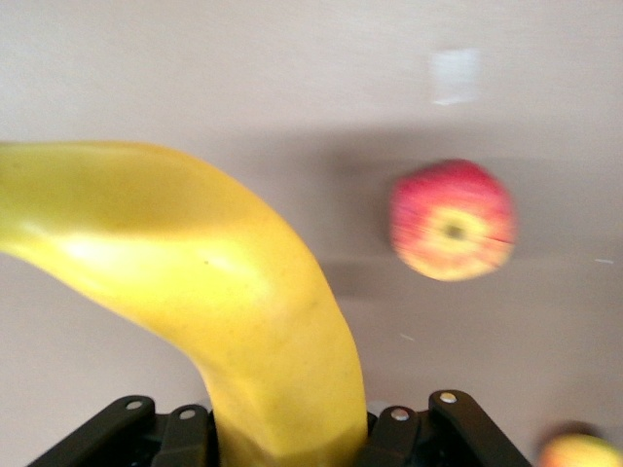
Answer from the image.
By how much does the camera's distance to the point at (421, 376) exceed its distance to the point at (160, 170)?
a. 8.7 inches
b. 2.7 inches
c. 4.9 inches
a

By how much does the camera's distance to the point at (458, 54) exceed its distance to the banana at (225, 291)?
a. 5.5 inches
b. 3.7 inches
a

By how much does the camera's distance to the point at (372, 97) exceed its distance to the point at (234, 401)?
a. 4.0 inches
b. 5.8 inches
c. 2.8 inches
b

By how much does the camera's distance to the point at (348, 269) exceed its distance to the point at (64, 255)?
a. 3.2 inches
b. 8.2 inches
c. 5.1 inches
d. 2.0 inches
b

